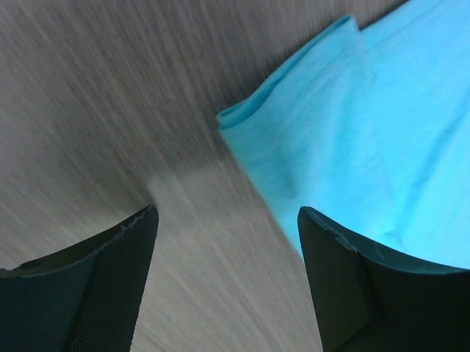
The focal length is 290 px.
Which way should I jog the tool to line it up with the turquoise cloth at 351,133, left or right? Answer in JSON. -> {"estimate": "right"}
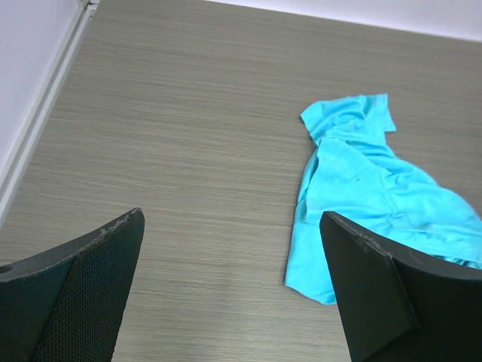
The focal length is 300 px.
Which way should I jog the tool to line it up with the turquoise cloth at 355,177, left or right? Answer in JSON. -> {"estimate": "right"}
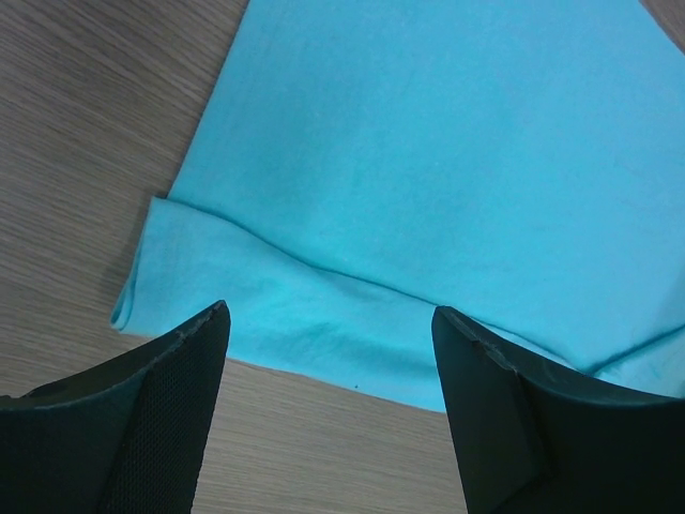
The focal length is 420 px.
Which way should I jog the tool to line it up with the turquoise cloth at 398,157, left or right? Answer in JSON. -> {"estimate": "right"}
